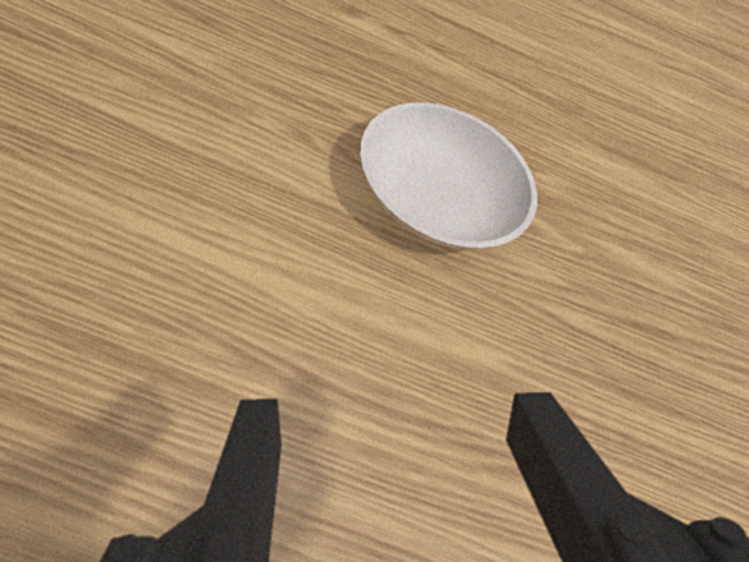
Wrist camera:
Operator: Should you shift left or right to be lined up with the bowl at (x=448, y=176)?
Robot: Right
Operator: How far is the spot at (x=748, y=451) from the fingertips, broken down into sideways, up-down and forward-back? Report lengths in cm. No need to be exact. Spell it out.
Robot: Right: seventeen centimetres / down: eight centimetres / forward: seven centimetres
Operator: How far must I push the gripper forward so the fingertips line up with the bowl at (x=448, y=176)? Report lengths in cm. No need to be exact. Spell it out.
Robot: Sixteen centimetres
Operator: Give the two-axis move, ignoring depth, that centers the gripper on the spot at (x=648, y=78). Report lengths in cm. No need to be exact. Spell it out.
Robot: Right: twenty-two centimetres / up: six centimetres
